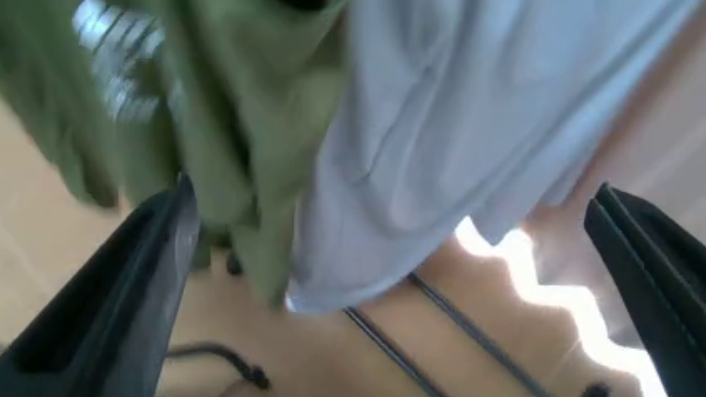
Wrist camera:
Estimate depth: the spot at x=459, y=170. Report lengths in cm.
Roughly 59.1 centimeters.
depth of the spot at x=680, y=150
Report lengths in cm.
Roughly 74.9 centimeters.
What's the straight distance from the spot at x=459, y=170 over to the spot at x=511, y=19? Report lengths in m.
It's about 0.201 meters.
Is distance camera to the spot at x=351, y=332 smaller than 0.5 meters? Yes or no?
no
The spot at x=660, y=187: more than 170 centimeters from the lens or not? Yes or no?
no
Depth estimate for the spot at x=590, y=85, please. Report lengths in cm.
Its depth is about 53.4 centimeters.
